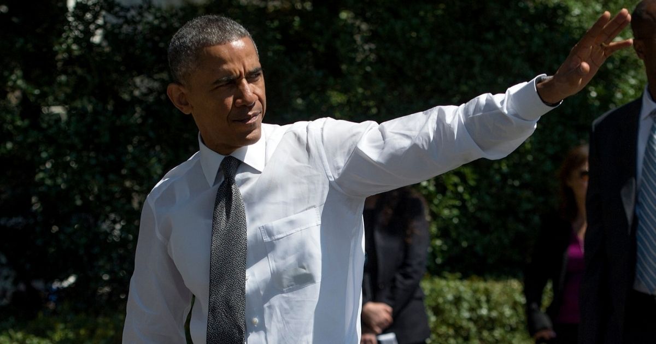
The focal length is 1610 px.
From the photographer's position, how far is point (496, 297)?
12102 millimetres

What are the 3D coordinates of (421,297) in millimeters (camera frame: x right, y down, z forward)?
(540, 730, 9352)

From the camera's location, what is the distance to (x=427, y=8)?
12.9 metres

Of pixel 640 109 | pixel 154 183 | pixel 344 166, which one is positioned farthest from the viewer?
pixel 154 183

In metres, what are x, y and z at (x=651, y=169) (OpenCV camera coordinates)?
(1.38, -0.01, 6.89)

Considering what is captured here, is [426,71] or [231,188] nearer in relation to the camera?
[231,188]

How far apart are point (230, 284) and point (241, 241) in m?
0.15

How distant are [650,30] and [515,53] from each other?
616 cm

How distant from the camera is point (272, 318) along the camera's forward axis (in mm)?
4855

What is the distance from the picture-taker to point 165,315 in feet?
17.9

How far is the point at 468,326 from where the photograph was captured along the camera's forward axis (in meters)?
12.0

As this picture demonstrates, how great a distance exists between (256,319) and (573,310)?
174 inches

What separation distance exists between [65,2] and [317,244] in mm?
7743

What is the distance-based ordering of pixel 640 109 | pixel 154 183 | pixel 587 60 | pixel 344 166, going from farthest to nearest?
pixel 154 183
pixel 640 109
pixel 344 166
pixel 587 60

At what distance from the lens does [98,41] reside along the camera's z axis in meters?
12.1

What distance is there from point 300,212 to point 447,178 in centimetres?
772

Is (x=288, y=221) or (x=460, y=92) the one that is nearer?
(x=288, y=221)

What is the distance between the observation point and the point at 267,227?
4980 mm

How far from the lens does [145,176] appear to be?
11.4 meters

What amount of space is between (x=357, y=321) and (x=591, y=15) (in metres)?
8.73

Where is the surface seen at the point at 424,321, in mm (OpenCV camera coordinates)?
(555, 863, 9281)

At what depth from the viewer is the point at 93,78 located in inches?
459

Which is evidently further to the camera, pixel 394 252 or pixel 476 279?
pixel 476 279
